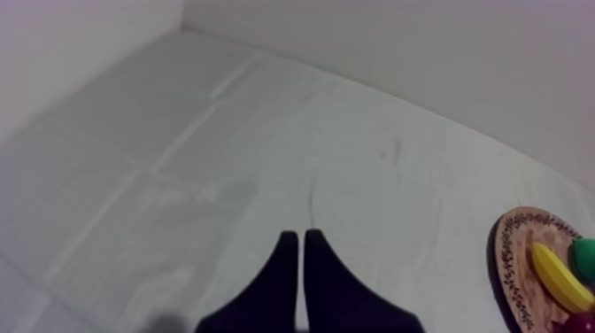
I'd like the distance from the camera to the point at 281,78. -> Close to 59.3 centimetres.
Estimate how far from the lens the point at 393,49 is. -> 61.3 centimetres from the camera.
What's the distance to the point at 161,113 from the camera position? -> Around 45.5 centimetres.
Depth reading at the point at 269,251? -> It's 33.2 centimetres away.
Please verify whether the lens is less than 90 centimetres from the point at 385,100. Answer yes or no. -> Yes.
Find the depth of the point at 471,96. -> It's about 61.4 centimetres away.
